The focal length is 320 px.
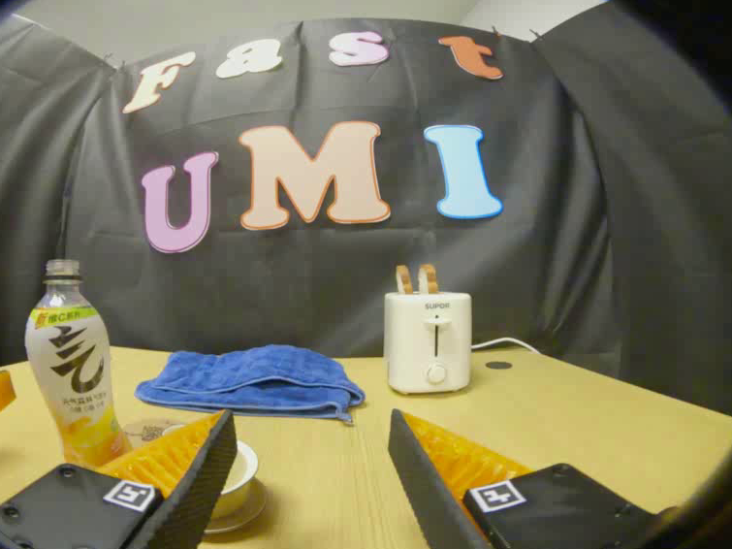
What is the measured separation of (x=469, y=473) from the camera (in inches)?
3.22

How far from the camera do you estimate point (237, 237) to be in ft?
2.471

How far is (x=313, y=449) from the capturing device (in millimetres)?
269

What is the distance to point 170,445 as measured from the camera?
0.087 m

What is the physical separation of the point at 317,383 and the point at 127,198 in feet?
2.999

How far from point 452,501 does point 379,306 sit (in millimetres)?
675

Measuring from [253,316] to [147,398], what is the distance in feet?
1.388

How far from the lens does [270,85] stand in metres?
0.794

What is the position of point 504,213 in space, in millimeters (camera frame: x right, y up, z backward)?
(344, 170, -696)

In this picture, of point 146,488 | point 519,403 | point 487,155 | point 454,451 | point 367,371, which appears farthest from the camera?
point 487,155

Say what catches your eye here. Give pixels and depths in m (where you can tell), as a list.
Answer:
- white toaster (429,342): 0.426 m
- bottle (73,371): 0.116 m
- teacup (240,473)
- coaster (147,432): 0.239 m
- folded blue towel (252,379): 0.385 m

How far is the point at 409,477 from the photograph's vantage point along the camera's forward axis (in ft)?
0.325

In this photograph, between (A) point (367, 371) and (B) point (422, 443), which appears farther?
(A) point (367, 371)

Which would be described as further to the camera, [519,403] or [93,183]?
[93,183]

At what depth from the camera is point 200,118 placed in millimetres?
786

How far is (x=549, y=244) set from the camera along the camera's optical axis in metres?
0.677

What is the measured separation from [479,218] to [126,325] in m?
1.060

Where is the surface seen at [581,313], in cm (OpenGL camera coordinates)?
(56.4, -10.2, -65.6)
